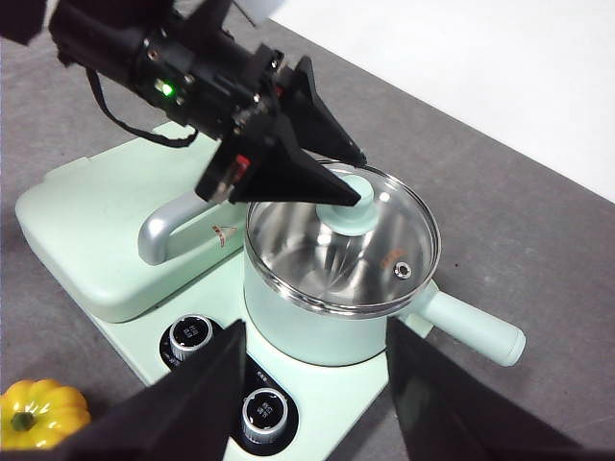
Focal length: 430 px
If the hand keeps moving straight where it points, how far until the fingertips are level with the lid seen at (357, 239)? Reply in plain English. Around 20.3 cm to go.
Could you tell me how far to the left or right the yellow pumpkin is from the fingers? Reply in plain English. Around 19.7 cm to the left.
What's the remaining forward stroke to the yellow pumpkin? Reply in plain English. 14.2 cm.
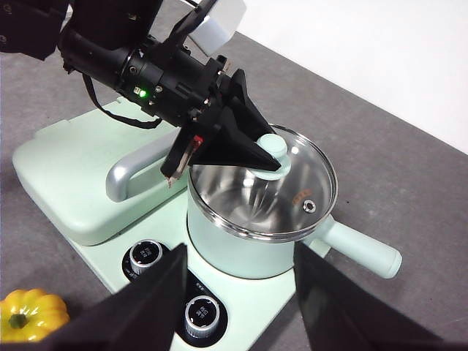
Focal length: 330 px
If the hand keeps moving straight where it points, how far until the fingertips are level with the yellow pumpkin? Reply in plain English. Around 14.0 cm to go.
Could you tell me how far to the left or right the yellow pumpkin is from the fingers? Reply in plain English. Around 19.7 cm to the left.
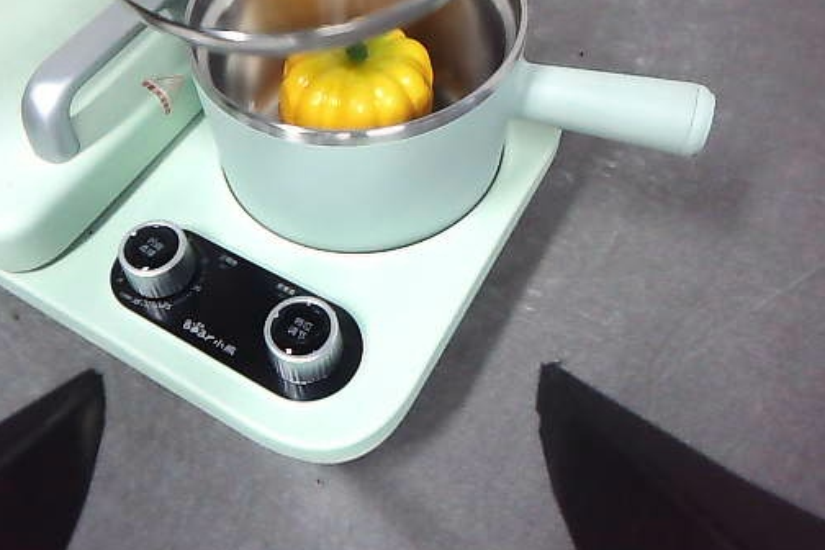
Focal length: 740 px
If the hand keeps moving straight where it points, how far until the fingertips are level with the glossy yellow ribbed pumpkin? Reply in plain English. Around 25.2 cm to go.
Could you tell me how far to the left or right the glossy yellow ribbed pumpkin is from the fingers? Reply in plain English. Around 2.8 cm to the right.
